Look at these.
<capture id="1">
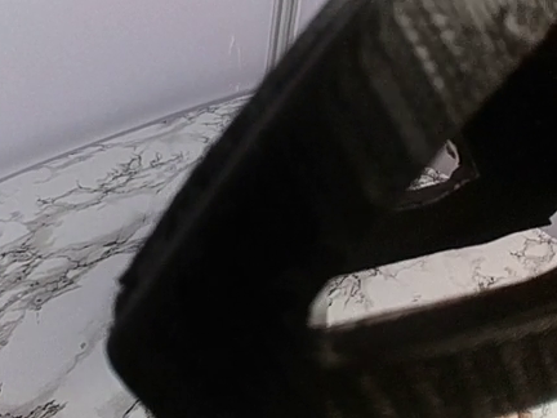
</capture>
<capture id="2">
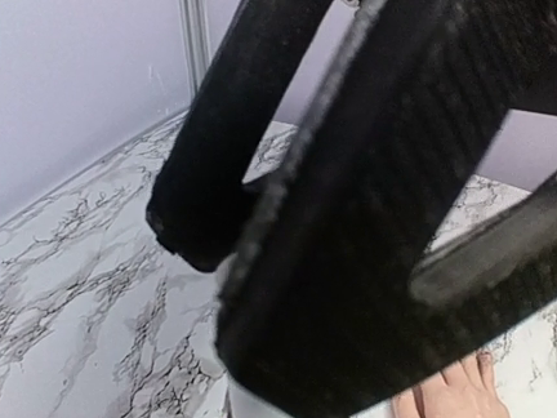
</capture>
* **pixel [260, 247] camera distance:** 0.04 metres.
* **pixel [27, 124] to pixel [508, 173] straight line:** 0.71 metres.
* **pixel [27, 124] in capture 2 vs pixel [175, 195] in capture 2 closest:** Pixel [175, 195] in capture 2.
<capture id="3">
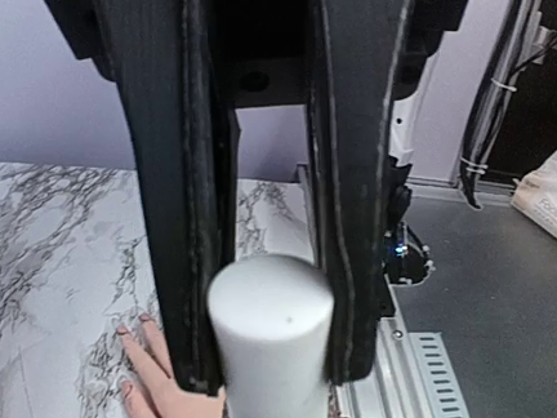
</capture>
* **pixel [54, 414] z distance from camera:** 0.30 metres.
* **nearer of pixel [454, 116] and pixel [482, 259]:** Pixel [482, 259].
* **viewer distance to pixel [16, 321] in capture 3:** 0.37 metres.
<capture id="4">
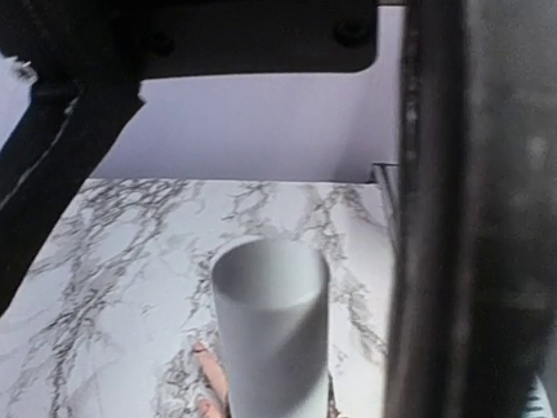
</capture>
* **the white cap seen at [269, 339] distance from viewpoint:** 0.05 metres.
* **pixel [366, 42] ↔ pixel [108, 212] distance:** 0.55 metres.
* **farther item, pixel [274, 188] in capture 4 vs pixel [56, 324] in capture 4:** Pixel [274, 188] in capture 4.
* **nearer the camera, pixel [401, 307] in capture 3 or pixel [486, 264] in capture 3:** Pixel [401, 307] in capture 3.
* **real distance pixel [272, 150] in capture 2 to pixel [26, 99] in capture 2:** 0.37 metres.
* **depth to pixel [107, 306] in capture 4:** 0.43 metres.
